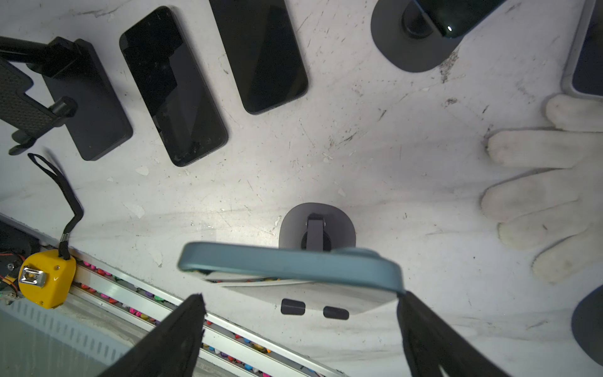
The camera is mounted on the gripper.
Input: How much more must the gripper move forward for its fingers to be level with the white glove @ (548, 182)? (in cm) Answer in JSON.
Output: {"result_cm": 11.3}
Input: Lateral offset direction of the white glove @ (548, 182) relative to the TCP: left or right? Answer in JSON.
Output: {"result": "right"}
